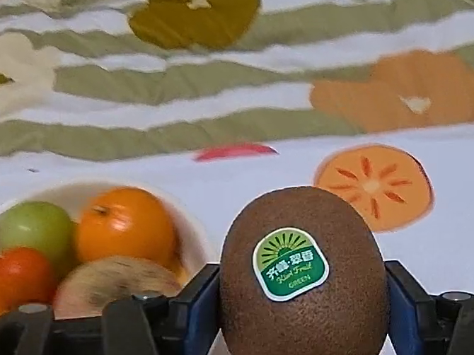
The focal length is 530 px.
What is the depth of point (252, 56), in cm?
84.7
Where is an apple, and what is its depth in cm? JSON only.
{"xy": [38, 225], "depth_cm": 29.2}
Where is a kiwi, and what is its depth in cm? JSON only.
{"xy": [302, 324], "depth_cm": 12.2}
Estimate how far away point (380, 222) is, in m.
0.35
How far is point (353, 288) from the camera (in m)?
0.13
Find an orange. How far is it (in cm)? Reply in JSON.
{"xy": [380, 180], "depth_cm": 37.7}
